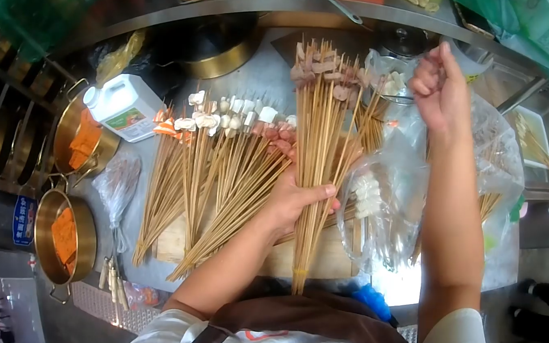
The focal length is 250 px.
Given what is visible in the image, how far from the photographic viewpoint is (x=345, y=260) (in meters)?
0.496

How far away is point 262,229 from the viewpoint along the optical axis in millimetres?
338

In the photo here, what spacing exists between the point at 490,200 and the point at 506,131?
21.6 centimetres

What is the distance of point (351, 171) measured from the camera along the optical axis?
1.492 ft

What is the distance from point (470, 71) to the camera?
57.2 cm

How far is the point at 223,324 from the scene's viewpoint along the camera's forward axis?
21.8 cm

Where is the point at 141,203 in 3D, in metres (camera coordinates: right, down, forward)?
(-0.375, 0.083, 0.627)

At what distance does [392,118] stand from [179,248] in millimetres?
607

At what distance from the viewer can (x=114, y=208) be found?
22.15 inches

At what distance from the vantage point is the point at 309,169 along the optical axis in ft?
1.128

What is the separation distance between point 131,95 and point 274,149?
350 mm

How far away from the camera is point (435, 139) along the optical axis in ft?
0.879

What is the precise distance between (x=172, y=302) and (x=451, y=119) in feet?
1.470

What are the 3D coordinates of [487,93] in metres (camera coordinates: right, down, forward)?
(0.734, -0.294, 0.617)

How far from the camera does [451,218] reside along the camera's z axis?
0.782 ft

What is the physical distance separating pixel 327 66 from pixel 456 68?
166 millimetres

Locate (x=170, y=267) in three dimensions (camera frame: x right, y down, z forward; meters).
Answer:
(-0.277, 0.241, 0.579)
